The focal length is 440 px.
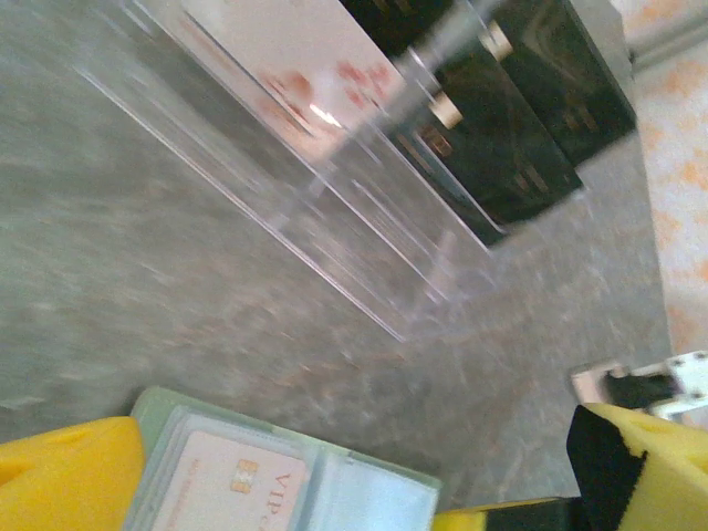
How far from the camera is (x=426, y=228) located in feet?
0.90

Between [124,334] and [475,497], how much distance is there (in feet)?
0.71

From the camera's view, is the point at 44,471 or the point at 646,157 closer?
the point at 44,471

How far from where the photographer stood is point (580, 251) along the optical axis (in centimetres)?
39.6

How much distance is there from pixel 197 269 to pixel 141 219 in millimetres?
29

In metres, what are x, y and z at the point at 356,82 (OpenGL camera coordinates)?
(0.003, 0.075, -0.176)

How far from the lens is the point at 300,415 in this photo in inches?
7.84

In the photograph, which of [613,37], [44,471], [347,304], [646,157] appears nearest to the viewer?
[44,471]

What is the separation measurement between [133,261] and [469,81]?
157 mm

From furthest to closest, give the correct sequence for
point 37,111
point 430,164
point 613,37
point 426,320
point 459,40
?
point 613,37 > point 426,320 > point 430,164 > point 459,40 > point 37,111

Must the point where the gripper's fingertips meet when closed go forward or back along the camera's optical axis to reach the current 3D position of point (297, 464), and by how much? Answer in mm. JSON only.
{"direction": "forward", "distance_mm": 90}

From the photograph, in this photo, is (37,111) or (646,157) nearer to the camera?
(37,111)

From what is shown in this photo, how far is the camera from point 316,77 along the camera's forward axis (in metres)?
0.17

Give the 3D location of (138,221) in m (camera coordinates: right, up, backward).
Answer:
(-0.083, 0.018, -0.172)

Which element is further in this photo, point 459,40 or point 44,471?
point 459,40

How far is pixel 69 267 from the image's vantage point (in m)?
0.15

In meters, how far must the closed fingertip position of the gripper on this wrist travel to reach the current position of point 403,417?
0.15

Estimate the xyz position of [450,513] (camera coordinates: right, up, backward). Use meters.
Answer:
(0.050, -0.122, -0.212)

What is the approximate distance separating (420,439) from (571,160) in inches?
6.49

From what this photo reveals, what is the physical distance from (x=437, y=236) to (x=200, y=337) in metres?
0.16

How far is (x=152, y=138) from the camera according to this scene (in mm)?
181

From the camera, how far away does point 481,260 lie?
11.93 inches

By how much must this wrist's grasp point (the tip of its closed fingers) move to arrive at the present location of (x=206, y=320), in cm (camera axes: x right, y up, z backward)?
(-6.0, 1.2, -8.7)

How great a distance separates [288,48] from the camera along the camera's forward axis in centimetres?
16.8

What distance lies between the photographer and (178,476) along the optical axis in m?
0.16

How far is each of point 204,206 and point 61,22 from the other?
0.09 m

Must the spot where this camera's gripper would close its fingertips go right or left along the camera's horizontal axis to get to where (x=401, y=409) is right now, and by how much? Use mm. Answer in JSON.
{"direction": "right", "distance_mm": 27}
